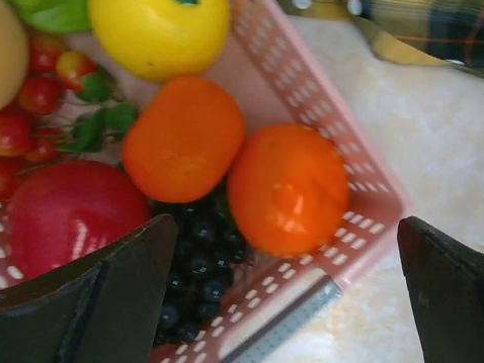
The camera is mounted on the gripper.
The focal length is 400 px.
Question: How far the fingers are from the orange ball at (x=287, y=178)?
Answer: I'd put it at 8.0 cm.

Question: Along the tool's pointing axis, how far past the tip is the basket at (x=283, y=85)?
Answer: Something like 13.8 cm.

